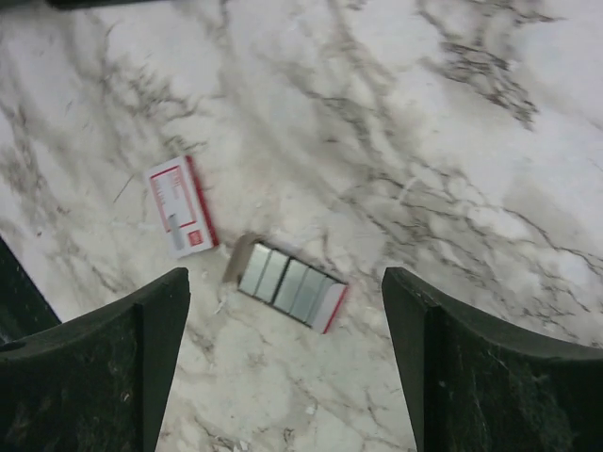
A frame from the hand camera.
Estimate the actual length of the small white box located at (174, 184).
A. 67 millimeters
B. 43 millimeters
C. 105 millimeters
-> A
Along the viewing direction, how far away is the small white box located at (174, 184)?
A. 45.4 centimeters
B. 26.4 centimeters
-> B
